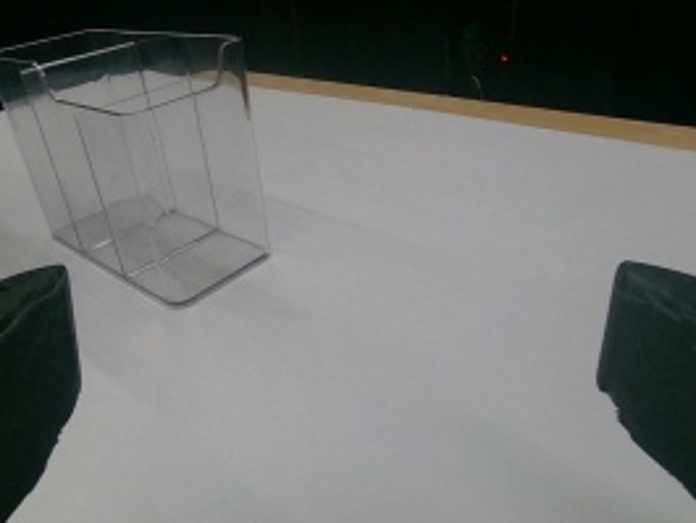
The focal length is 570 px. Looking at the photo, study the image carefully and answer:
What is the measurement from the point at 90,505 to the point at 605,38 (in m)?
1.648

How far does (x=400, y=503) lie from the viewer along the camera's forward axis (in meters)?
0.160

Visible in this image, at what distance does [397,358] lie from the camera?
0.690 feet

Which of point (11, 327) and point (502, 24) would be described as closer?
point (11, 327)

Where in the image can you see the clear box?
(137, 159)

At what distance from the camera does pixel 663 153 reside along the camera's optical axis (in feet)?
1.167

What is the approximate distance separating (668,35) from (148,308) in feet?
5.089

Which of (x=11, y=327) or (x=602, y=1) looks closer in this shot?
(x=11, y=327)

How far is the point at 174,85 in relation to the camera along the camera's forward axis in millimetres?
253

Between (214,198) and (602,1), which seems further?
(602,1)

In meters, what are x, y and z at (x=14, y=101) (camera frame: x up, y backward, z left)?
(0.076, -0.254, 0.159)

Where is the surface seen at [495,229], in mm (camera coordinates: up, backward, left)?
(16, -287, -71)

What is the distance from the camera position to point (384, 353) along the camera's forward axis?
212 mm

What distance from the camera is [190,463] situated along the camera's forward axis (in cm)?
17.2

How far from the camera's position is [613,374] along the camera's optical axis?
8.9cm

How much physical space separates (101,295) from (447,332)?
0.508ft

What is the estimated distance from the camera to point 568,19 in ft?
5.431

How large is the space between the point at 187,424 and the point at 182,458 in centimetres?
1.4
